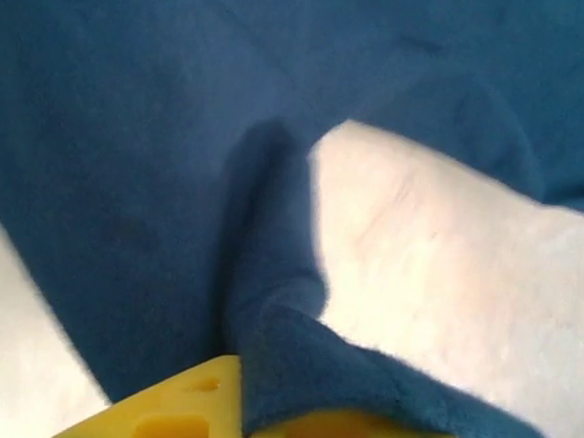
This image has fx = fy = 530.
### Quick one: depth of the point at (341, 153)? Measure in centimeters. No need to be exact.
~35 centimeters

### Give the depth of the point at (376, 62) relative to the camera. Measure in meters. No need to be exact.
~0.34 meters

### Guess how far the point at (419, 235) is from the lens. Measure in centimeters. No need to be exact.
~41 centimeters

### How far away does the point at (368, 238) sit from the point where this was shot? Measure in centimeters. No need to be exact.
~37 centimeters

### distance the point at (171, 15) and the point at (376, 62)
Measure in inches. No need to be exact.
~7 inches

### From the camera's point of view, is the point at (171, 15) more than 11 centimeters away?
Yep

